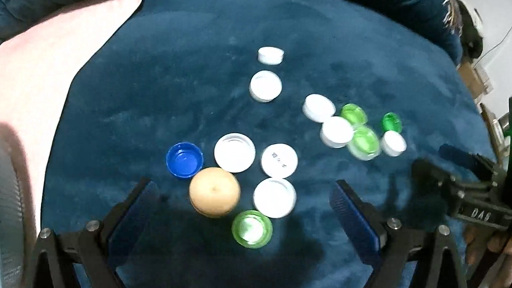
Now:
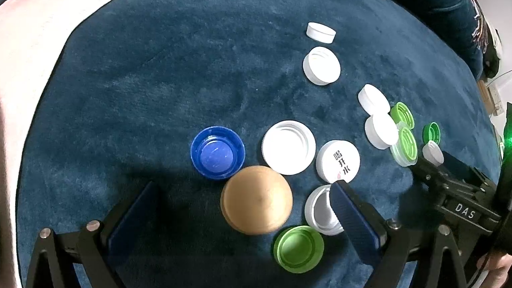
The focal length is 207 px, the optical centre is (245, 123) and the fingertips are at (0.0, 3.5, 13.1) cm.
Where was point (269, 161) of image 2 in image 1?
[220, 163]
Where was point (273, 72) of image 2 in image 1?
[225, 97]
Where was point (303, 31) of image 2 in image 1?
[256, 56]
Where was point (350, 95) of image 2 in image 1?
[293, 105]
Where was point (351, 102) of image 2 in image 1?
[294, 111]
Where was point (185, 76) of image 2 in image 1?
[160, 109]
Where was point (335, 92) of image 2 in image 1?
[279, 105]
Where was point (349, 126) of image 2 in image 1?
[290, 131]
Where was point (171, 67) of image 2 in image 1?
[150, 102]
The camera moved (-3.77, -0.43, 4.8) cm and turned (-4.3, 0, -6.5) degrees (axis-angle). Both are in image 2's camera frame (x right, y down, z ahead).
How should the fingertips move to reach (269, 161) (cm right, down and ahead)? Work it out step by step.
Match in image 1: (220, 163)
Lens distortion: small
Without the rotation = (220, 163) rotated by (4.3, 0, 6.5) degrees = (217, 144)
Shift in x = 217 − 269 = -52 px
Pixels from centre = 217 − 245 = -28 px
Depth = (focal length × move right − pixels from centre × move ahead) / shift = (207 × (-3.77) − (-28) × 4.8) / (-52) = (-780.39 − (-134.4)) / (-52) = -645.99 / (-52) = 12.4 cm
Right of the camera = (x − centre x) × depth / focal length = (269 − 245) × 12.4 / 207 = 1.4 cm
Down from the camera = (y − centre y) × depth / focal length = (161 − 123) × 12.4 / 207 = 2.3 cm
Offset = (right, down, depth) − fingertips = (1.4, 2.3, 12.4) − (0.0, 3.5, 13.1) = (1.4, -1.2, -0.7) cm
Would closing now pinch that exact spot? maybe
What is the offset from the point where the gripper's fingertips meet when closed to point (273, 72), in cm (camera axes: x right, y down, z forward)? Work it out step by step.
Match in image 1: (225, 97)
Lens distortion: small
Without the rotation = (225, 97) rotated by (4.3, 0, 6.5) degrees = (229, 79)
Shift in x = 229 − 273 = -44 px
Pixels from centre = 229 − 245 = -16 px
Depth = (focal length × move right − pixels from centre × move ahead) / shift = (207 × (-3.77) − (-16) × 4.8) / (-44) = (-780.39 − (-76.8)) / (-44) = -703.59 / (-44) = 16.0 cm
Right of the camera = (x − centre x) × depth / focal length = (273 − 245) × 16.0 / 207 = 2.2 cm
Down from the camera = (y − centre y) × depth / focal length = (72 − 123) × 16.0 / 207 = -3.9 cm
Offset = (right, down, depth) − fingertips = (2.2, -3.9, 16.0) − (0.0, 3.5, 13.1) = (2.2, -7.4, 2.9) cm
Would closing now pinch that exact spot? no
